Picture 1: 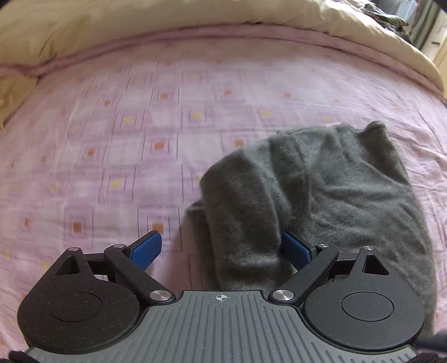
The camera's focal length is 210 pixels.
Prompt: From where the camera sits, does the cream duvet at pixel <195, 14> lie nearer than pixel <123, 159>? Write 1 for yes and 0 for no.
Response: 0

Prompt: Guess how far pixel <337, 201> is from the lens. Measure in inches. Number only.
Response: 5.5

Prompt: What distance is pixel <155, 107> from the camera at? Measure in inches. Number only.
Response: 9.0

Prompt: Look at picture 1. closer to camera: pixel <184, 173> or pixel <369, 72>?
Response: pixel <184, 173>

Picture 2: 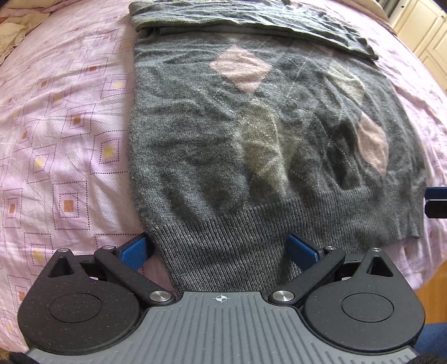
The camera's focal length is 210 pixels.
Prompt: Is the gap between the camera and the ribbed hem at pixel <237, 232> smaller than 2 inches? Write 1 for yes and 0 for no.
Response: 0

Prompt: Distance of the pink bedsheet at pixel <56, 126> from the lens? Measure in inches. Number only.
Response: 6.0

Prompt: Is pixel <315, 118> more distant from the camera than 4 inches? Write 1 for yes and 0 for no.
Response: 1

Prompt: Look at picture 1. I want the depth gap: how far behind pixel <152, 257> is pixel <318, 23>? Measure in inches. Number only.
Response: 7.8

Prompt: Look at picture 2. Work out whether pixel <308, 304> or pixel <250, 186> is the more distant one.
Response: pixel <250, 186>

